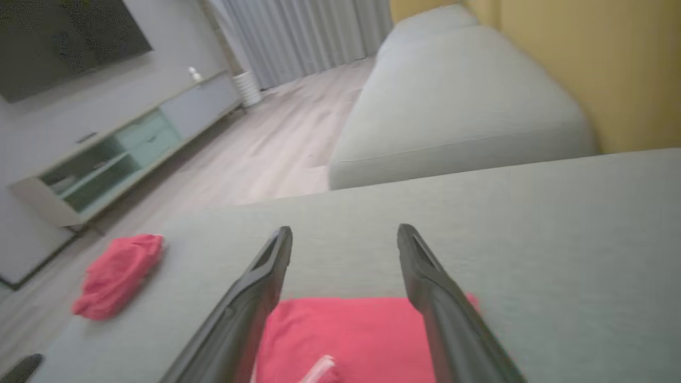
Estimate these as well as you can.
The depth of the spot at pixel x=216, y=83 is 275 cm.
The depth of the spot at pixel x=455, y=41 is 106 cm.
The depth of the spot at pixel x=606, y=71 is 45 cm.
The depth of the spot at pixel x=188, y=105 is 240 cm.
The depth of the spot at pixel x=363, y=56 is 338 cm.
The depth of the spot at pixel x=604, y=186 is 28 cm.
